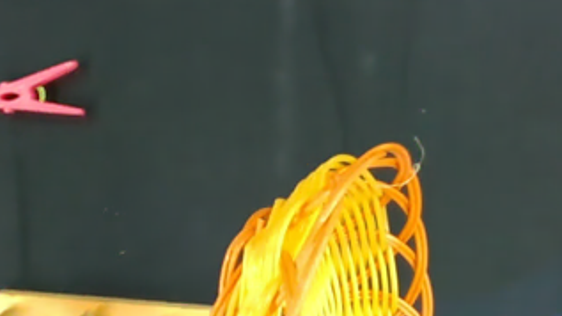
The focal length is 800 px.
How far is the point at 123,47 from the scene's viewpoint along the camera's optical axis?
0.47 m

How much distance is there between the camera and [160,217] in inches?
18.55

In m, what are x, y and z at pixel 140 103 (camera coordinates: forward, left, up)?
(0.470, 0.082, 0.032)

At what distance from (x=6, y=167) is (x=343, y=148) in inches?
7.83

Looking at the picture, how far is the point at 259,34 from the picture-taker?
47.1 centimetres

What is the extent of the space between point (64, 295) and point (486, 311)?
252mm

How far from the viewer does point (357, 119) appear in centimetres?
47.3

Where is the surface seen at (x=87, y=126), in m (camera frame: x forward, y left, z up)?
(0.469, 0.114, 0.018)

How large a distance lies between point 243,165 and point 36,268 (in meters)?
0.14

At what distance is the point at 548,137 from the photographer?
0.48 m

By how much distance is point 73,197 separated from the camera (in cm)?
47.0

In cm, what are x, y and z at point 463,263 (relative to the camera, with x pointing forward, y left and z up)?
(47.7, -10.8, -6.3)

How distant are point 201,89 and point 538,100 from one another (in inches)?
7.68

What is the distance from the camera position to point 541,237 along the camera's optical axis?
18.83 inches

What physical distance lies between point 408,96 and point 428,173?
4.6cm

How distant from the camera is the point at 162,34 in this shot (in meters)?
0.47

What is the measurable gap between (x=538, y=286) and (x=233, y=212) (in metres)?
0.19

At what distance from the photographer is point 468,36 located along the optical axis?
47.4 cm
